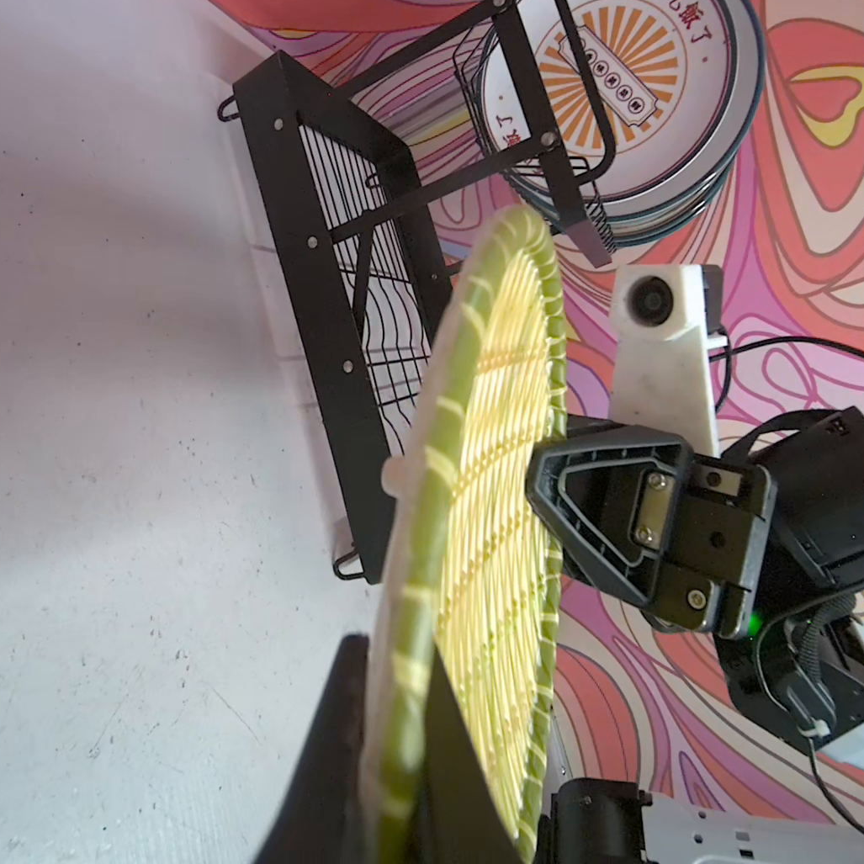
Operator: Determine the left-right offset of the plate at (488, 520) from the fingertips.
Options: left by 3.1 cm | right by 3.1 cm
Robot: right by 3.1 cm
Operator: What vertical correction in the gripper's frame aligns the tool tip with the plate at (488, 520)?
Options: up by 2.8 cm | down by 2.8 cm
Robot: down by 2.8 cm
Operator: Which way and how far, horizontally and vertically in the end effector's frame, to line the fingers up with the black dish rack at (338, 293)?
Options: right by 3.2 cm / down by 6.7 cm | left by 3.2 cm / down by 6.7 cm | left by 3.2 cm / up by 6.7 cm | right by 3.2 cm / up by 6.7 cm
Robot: left by 3.2 cm / down by 6.7 cm
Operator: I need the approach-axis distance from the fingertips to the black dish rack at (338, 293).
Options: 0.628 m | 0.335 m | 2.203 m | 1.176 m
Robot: 0.335 m
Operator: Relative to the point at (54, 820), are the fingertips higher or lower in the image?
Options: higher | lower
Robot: higher
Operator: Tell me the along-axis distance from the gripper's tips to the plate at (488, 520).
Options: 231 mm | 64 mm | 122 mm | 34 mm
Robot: 64 mm
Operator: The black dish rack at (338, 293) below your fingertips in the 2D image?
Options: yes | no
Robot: no
